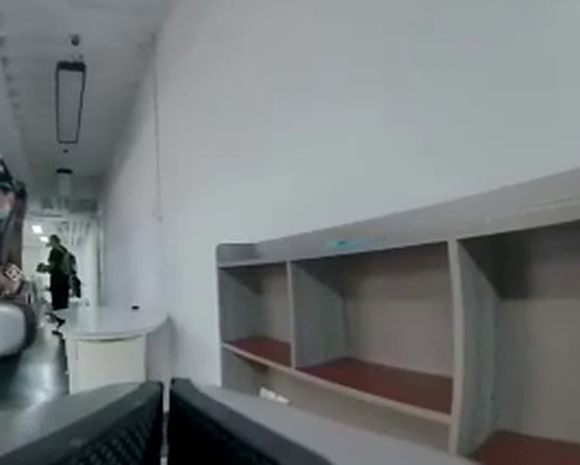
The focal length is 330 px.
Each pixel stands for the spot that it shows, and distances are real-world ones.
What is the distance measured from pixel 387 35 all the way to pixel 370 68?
0.071m

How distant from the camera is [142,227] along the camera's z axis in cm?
218.5

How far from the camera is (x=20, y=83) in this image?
197.5cm

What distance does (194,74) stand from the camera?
1381mm

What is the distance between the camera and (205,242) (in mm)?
1287

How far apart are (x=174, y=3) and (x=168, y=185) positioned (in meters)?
1.141

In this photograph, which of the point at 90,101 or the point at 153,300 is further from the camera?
the point at 90,101

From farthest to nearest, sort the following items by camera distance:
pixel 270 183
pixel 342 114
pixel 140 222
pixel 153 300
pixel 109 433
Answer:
pixel 140 222 → pixel 153 300 → pixel 270 183 → pixel 342 114 → pixel 109 433

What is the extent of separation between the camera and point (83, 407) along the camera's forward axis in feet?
0.245

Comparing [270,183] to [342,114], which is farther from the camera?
[270,183]

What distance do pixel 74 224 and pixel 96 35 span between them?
3154 mm

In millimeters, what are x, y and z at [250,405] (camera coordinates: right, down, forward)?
(-9, 53, 95)

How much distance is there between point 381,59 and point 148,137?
1.887 metres

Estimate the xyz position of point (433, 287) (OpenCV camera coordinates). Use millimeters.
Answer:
(237, 89, 552)

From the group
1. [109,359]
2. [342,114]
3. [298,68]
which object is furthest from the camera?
[109,359]

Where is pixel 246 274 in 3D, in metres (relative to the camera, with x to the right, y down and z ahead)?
(-0.118, 0.120, 0.923)

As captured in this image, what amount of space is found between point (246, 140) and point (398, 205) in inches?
22.95

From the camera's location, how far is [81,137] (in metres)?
3.177

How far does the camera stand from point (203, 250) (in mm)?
1310

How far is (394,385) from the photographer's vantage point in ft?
1.682

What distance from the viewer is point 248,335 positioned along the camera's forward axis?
905 mm

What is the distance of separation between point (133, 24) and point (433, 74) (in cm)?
216.9
